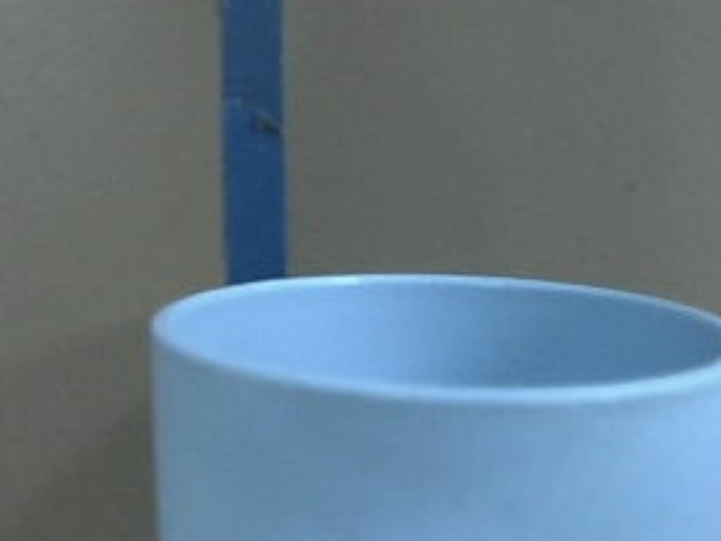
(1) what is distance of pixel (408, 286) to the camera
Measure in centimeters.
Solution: The camera is 20.0 centimeters from pixel (408, 286).
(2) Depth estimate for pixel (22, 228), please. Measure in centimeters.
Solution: Approximately 20.0 centimeters.
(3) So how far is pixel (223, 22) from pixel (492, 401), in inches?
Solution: Close to 3.8 inches.
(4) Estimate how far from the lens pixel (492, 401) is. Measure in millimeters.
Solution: Somewhere near 133 millimeters.
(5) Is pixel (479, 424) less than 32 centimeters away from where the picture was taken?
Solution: Yes.
